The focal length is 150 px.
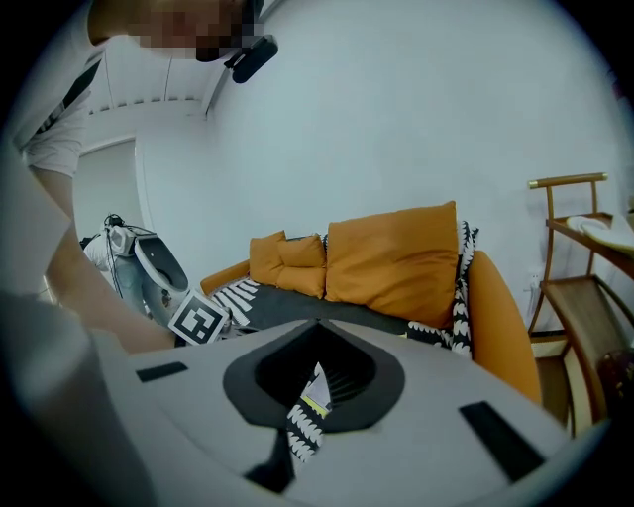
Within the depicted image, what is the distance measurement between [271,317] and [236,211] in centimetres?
151.0

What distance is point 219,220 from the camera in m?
1.715

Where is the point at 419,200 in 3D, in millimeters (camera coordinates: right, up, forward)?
(396, 181, 519)

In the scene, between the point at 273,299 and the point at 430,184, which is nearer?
the point at 430,184

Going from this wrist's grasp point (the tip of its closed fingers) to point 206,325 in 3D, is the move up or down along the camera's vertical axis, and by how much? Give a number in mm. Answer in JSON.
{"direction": "down", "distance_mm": 53}

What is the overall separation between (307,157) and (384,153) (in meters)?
0.442

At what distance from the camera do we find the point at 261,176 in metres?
1.132

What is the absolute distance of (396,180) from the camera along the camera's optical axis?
55.1 cm

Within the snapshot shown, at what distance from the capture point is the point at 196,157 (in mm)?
1507

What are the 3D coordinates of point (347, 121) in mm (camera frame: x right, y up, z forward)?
(129, 587, 579)

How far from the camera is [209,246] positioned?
5.285ft

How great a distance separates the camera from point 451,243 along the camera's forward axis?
0.362 meters

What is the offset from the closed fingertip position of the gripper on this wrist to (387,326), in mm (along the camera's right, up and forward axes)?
(219, -198, 306)

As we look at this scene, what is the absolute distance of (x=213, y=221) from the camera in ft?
5.453

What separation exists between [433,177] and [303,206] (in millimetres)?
707

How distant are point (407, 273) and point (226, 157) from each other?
2104mm

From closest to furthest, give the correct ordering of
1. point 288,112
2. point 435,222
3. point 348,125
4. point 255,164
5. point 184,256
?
point 435,222 < point 348,125 < point 288,112 < point 255,164 < point 184,256

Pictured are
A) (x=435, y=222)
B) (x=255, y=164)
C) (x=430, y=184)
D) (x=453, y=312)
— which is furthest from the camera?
(x=255, y=164)

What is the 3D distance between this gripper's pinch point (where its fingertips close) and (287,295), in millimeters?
747

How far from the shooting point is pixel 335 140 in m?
0.653

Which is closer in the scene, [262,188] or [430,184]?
[430,184]

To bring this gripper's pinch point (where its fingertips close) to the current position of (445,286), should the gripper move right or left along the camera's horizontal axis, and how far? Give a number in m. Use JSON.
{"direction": "right", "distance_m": 0.361}

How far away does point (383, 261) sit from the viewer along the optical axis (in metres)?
0.482

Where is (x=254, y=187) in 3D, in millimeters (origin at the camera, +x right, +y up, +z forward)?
(-598, 531, 1250)

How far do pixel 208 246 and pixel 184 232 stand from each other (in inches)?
13.35

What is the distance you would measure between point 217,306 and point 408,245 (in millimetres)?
500

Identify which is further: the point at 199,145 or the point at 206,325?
the point at 199,145
